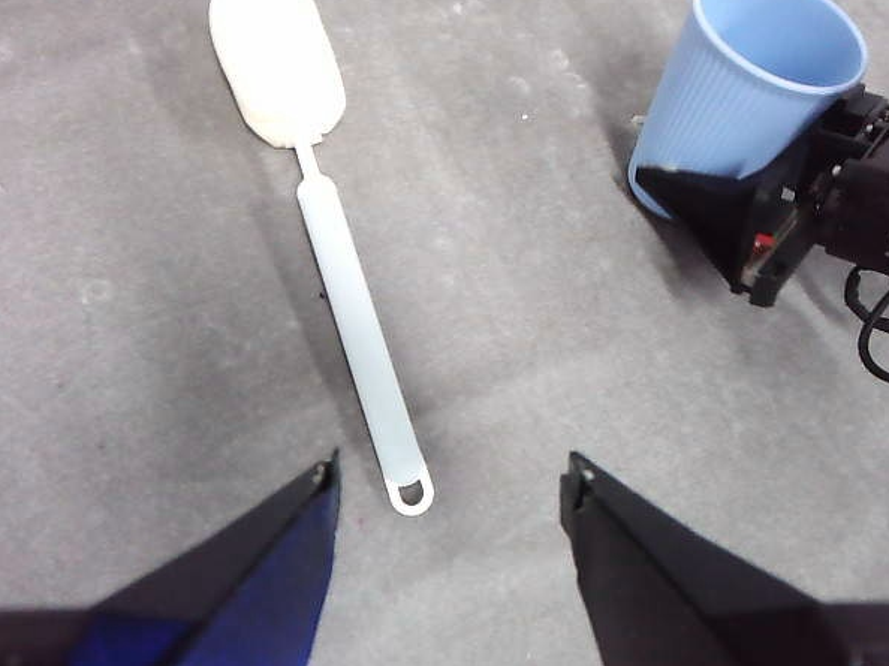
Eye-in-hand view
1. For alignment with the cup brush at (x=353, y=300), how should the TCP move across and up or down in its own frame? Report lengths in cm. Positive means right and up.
-4.5, -2.0
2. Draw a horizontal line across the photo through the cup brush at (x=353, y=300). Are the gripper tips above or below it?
below
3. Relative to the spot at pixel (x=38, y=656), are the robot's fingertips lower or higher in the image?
higher
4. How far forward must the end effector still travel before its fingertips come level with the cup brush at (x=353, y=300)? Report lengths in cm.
18.3
